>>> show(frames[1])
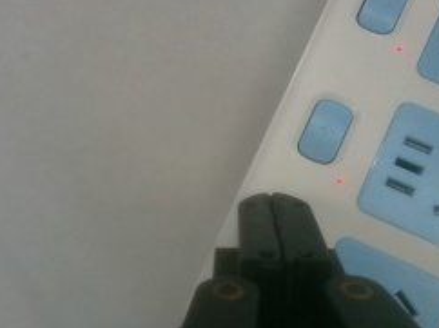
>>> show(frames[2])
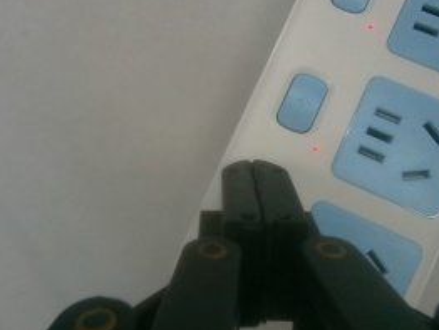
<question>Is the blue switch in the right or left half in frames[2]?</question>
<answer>right</answer>
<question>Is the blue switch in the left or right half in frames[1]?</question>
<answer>right</answer>
